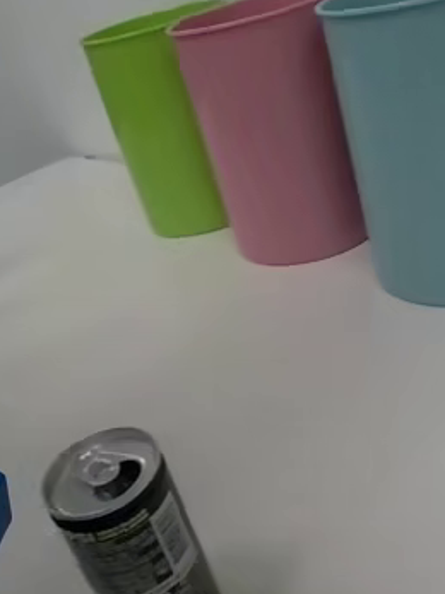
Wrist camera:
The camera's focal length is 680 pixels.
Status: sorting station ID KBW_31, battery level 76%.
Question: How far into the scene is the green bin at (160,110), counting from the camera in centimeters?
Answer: 69.0 cm

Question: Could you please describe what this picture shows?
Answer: An opened drink can stands on a white surface in front of a row of green, pink and light blue bins.

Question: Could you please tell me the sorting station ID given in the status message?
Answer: The sorting station ID is KBW_31.

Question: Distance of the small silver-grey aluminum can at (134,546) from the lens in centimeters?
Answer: 27.6 cm

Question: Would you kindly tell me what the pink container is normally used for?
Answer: Holding rubbish or recycling

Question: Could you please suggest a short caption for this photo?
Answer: Drink can and three colourful bins

